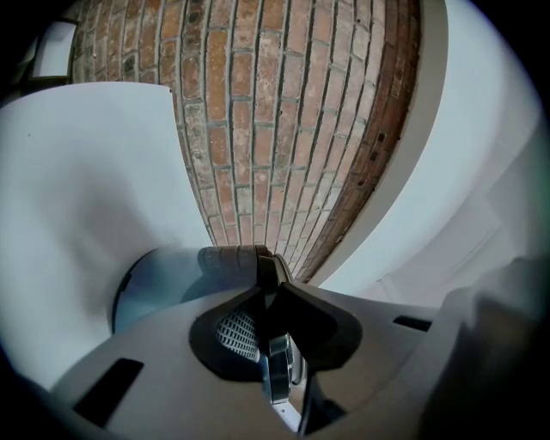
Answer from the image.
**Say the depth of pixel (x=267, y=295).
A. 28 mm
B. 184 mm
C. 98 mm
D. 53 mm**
C

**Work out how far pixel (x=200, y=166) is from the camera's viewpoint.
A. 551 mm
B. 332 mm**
B

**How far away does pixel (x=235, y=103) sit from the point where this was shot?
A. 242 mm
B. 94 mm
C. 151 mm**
A

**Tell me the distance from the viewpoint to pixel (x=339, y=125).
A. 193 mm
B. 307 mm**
B

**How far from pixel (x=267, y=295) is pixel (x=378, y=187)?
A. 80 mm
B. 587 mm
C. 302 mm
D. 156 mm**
B

